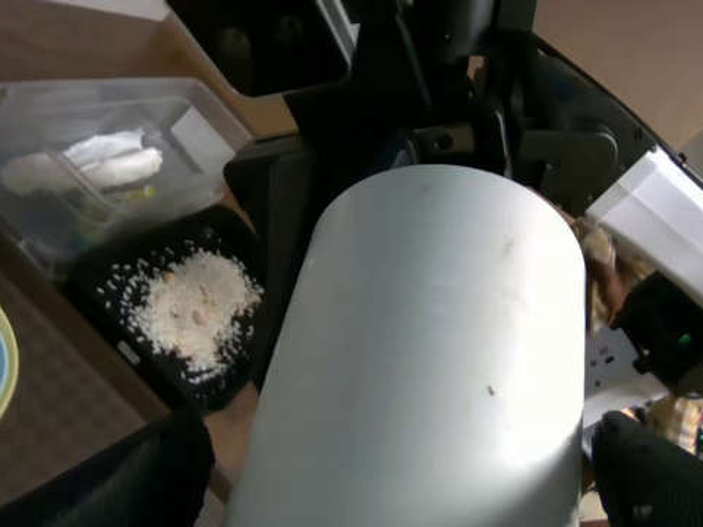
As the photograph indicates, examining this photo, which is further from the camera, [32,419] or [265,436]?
[32,419]

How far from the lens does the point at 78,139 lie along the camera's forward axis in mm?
553

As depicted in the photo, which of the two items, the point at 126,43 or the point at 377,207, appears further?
the point at 126,43

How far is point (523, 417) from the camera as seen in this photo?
78 mm

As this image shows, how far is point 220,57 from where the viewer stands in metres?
0.144

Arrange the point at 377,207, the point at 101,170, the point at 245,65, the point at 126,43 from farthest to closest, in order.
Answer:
the point at 126,43 → the point at 101,170 → the point at 245,65 → the point at 377,207

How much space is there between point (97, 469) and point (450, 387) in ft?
0.173

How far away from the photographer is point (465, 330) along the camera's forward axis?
0.082 metres

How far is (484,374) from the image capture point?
7.9 centimetres

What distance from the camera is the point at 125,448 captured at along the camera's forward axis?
0.252 feet

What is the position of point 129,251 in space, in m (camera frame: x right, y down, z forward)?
(-0.236, -0.013, 0.536)

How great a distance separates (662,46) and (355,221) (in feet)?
3.229

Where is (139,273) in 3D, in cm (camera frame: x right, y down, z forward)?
(-22.2, 1.0, 52.9)

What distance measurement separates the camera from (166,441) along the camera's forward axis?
3.33 inches

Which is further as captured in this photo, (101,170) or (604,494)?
(101,170)

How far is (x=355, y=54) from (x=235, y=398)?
1.470ft

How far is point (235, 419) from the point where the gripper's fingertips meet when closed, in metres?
0.452

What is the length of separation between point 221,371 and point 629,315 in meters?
0.411

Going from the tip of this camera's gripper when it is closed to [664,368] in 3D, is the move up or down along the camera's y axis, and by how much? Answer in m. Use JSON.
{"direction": "down", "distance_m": 0.050}

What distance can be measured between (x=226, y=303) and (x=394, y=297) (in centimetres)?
54.0

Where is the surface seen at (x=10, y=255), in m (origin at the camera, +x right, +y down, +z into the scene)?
(-0.285, -0.007, 0.429)

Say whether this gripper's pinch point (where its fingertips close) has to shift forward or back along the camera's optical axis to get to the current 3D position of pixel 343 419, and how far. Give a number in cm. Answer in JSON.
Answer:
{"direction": "back", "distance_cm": 1.8}

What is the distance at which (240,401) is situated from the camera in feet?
1.728

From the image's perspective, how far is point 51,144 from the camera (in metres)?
0.516

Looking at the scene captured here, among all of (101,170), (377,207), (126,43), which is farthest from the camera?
(126,43)

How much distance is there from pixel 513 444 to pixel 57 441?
0.396 m

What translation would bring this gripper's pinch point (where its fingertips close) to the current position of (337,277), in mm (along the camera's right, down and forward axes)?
(-12, -31, 2)
